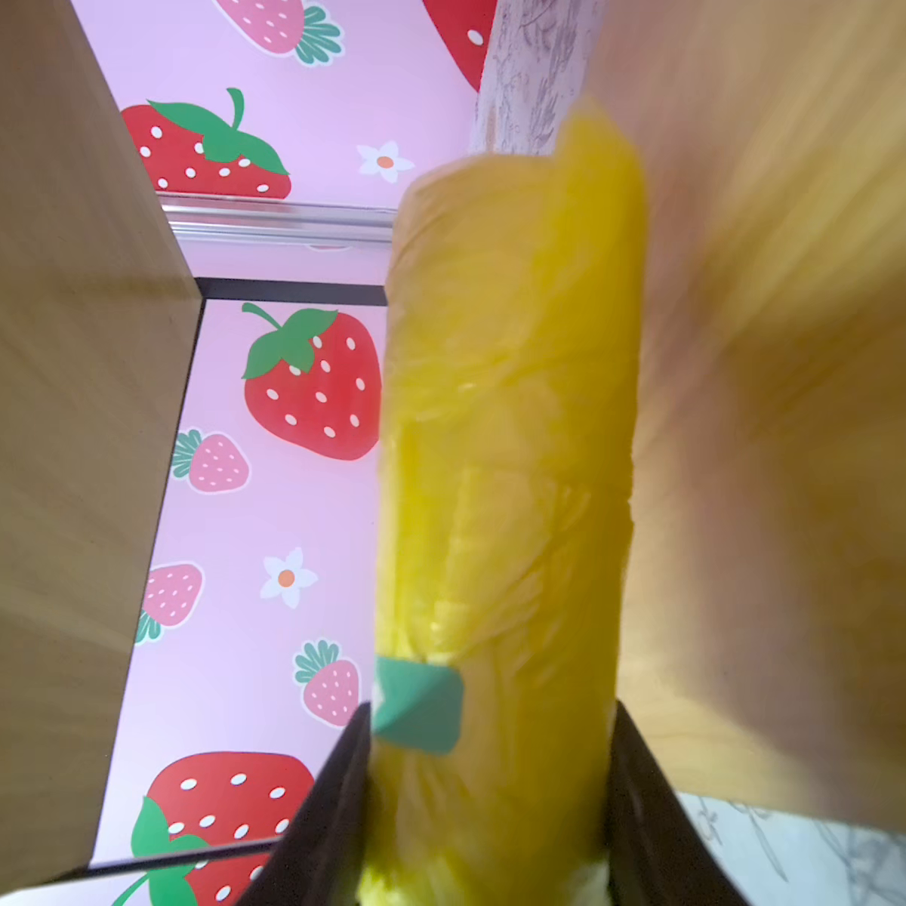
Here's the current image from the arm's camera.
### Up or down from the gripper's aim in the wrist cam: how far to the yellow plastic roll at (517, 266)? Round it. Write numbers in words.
eight centimetres up

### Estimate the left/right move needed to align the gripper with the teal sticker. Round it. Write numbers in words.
one centimetre to the left

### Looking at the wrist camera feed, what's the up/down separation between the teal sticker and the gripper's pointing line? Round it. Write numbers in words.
three centimetres up

